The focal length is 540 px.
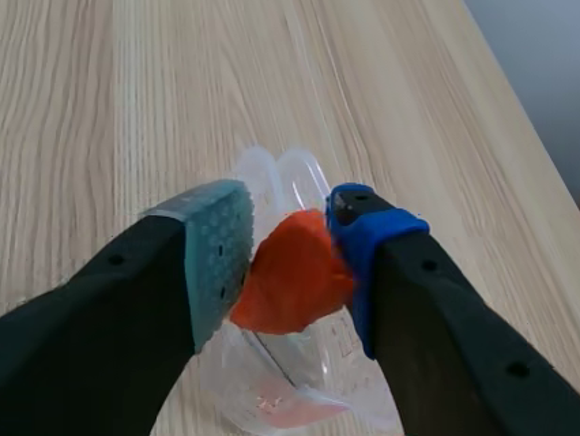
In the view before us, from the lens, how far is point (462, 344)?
0.07 m

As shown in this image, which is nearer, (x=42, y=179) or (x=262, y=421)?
(x=262, y=421)

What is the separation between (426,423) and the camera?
0.08 m

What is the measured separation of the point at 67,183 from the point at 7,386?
9.85 inches

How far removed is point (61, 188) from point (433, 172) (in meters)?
0.27

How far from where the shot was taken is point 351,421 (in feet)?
0.93

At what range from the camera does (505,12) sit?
710 mm

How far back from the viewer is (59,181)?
294 millimetres

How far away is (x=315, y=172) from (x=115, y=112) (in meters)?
0.15

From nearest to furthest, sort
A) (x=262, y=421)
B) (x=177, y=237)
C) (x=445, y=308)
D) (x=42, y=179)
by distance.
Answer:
(x=445, y=308) < (x=177, y=237) < (x=262, y=421) < (x=42, y=179)

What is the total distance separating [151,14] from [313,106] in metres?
0.14

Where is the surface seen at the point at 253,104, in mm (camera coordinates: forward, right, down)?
(382, -25, -82)

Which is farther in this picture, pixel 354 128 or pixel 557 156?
pixel 557 156

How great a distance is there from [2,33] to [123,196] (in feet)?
0.44

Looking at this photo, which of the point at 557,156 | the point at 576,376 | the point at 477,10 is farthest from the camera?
the point at 557,156

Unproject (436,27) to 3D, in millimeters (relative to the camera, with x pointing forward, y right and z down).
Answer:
(549, 157, -204)

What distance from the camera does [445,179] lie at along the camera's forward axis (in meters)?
0.42

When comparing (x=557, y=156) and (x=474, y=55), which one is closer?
(x=474, y=55)

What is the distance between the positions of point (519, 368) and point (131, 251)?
64mm

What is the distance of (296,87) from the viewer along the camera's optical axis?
0.41 meters

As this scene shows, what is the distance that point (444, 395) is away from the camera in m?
0.07

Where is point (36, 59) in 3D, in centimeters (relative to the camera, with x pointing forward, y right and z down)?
(33.2, -15.4, -9.7)

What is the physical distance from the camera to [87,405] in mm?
81
